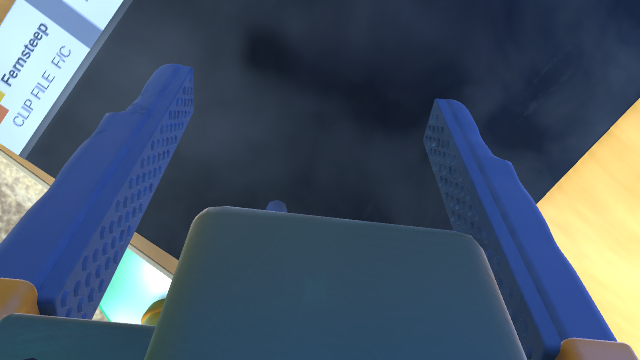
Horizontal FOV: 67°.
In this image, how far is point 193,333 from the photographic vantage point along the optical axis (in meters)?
0.04

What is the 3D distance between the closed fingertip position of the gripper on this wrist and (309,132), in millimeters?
60

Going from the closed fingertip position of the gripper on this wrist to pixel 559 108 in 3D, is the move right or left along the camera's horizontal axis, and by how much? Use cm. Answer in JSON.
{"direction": "right", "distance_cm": 11.6}

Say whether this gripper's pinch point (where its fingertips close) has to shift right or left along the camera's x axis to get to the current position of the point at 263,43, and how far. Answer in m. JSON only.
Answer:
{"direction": "left", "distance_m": 0.022}

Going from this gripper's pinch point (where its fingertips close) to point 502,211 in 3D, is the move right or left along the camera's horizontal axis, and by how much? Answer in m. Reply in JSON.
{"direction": "right", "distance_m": 0.045}

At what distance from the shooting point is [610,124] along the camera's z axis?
23.4 cm

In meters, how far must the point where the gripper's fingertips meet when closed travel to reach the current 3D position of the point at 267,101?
0.06

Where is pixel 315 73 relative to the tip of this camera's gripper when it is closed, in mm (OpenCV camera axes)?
(0, -22, 52)

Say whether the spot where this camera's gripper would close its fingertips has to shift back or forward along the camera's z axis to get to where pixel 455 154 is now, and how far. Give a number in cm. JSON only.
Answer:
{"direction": "back", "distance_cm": 2.9}

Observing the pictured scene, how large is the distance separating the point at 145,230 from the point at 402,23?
0.15 meters

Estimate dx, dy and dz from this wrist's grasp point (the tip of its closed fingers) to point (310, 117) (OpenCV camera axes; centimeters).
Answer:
(-0.2, -0.3, 5.7)

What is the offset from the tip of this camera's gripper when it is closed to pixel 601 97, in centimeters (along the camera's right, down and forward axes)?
(13.6, -1.3, 6.3)

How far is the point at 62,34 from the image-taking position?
0.21 metres

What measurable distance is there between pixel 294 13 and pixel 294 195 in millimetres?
83

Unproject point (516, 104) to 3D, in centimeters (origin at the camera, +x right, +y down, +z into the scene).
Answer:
(9.3, -3.6, 22.8)

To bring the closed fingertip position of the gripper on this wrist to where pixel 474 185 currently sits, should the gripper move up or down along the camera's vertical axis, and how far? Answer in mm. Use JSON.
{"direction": "down", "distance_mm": 27}

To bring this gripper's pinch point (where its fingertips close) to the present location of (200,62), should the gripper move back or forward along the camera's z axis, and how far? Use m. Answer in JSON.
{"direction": "forward", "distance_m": 0.047}

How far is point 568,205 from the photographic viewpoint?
0.25 meters

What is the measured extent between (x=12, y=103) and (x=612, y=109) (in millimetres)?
276

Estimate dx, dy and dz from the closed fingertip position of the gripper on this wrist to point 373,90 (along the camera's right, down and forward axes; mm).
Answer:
(27, -15, 55)
